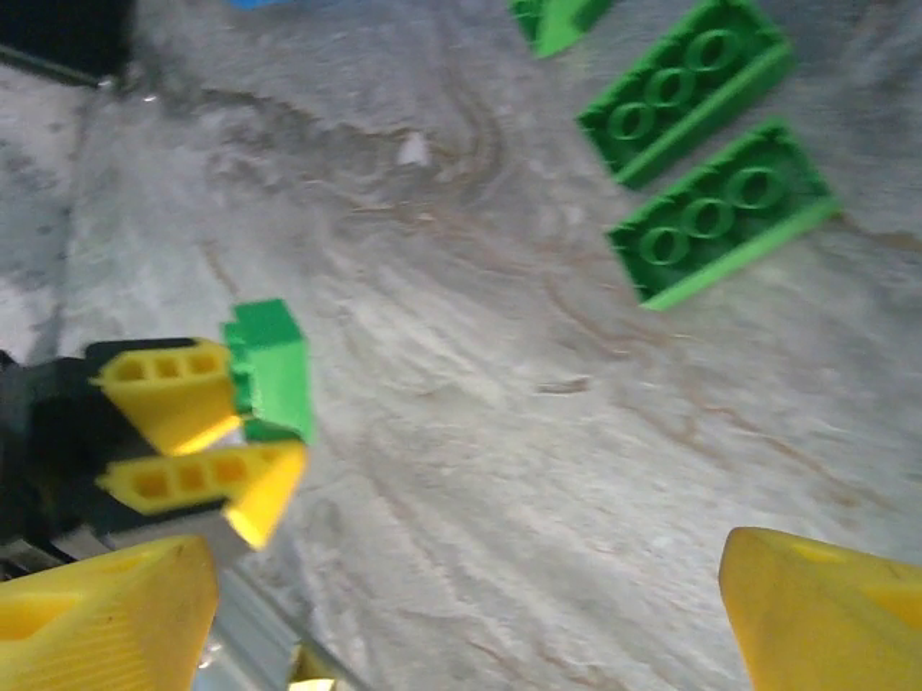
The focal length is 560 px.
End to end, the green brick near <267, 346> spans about 5.0 centimetres.
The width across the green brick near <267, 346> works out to 2.7 centimetres.
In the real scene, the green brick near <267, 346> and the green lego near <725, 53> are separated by 17.7 centimetres, point to point.
